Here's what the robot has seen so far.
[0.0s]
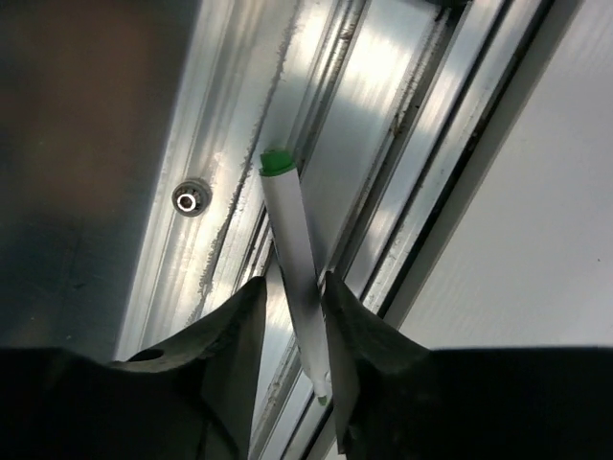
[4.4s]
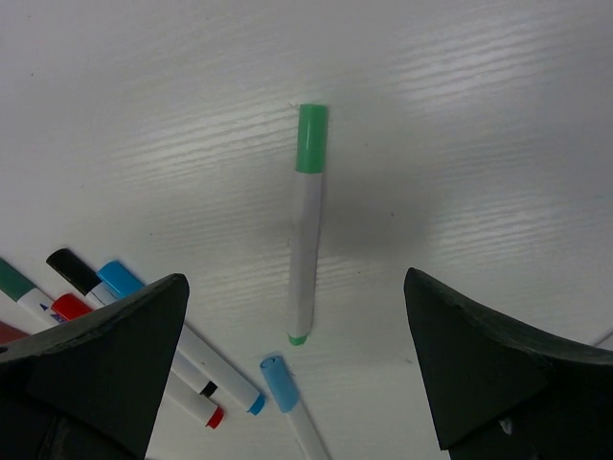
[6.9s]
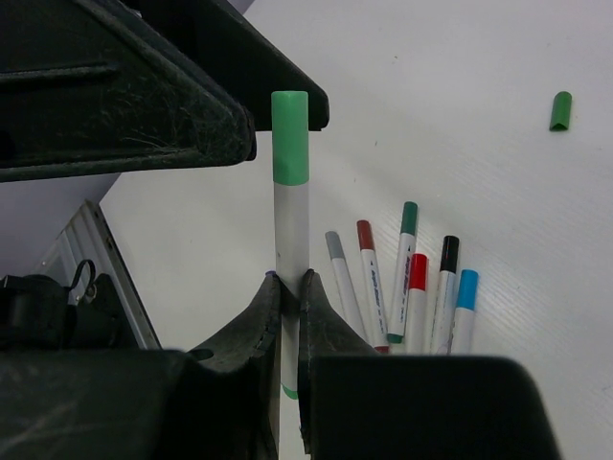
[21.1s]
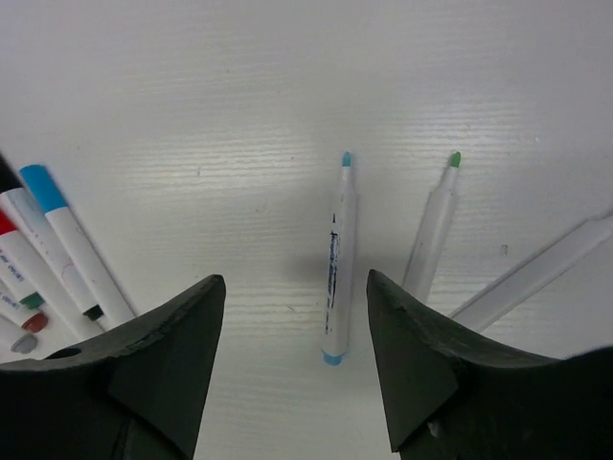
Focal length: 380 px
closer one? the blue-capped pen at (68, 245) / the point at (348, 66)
The point at (348, 66).
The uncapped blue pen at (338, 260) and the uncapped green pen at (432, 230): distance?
5.1 cm.
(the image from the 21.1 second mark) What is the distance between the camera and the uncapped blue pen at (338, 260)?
20.4 cm.
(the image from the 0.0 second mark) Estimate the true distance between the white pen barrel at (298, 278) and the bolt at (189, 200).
4.9 cm.
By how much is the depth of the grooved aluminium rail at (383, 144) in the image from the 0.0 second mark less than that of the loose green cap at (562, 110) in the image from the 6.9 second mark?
15.7 cm.
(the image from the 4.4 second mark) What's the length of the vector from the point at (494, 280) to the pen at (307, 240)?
9.4 cm.
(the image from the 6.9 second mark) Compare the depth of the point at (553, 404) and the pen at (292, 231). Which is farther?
The point at (553, 404).
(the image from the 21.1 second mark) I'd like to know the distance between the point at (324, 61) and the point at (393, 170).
6.6 cm.
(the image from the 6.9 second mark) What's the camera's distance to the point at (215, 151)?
8.8 cm.
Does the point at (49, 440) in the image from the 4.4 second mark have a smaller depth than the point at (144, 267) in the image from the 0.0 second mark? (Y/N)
Y.
